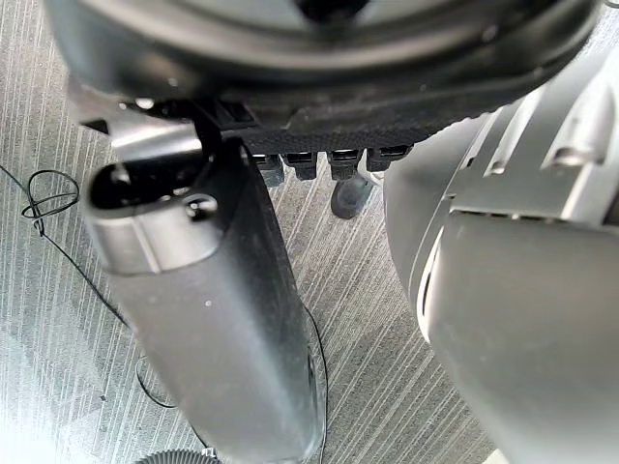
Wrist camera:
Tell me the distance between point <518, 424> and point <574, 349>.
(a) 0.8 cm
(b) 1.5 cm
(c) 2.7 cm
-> c
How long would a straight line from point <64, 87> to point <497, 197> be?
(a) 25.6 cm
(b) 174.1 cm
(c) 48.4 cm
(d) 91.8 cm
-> d
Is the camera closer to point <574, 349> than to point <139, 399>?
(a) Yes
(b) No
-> a
